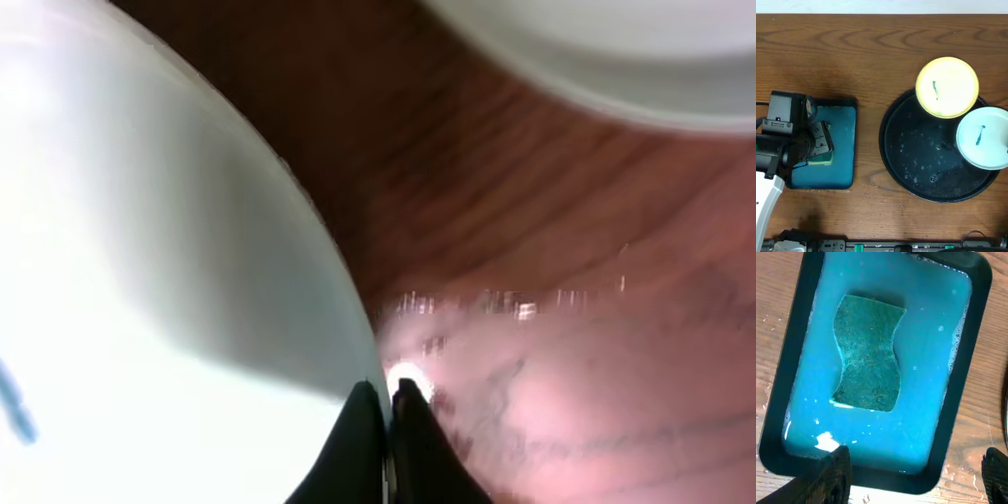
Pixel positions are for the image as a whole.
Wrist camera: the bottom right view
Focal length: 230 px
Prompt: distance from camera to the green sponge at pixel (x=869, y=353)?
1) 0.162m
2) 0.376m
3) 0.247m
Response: 3) 0.247m

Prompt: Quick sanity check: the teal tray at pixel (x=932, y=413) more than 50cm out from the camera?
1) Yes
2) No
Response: 2) No

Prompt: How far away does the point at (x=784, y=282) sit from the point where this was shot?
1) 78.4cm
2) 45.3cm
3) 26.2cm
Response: 3) 26.2cm

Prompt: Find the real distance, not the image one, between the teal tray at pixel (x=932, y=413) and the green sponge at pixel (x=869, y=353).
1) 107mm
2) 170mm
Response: 1) 107mm

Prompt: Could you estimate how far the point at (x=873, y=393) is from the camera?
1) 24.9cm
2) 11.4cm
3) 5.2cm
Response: 1) 24.9cm

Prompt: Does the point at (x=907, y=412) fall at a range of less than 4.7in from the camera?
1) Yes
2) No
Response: 2) No

